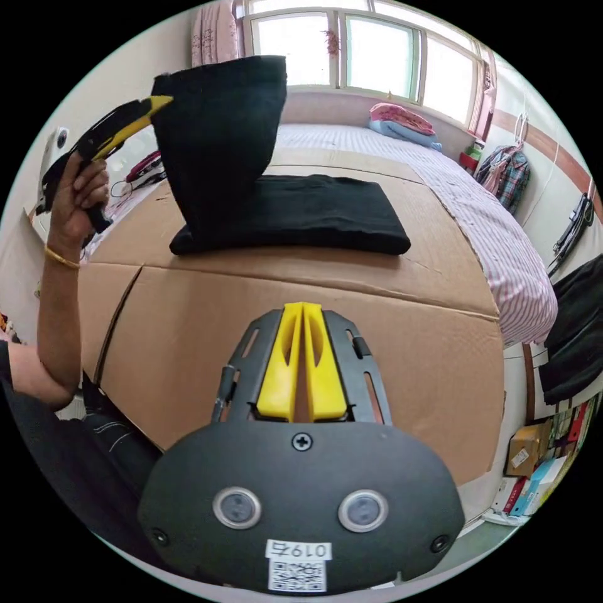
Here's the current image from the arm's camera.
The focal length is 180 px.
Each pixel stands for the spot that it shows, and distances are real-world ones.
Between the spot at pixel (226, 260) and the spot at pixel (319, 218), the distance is 6.4 in.
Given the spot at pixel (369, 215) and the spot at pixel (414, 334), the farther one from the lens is the spot at pixel (369, 215).
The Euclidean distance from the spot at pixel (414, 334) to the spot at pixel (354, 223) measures 7.4 in.
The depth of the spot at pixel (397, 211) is 12.8 in.
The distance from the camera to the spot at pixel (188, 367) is 7.0 in.
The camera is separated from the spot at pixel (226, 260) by 10.1 in.
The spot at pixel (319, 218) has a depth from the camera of 10.5 in.
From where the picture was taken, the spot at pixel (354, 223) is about 10.1 in away.
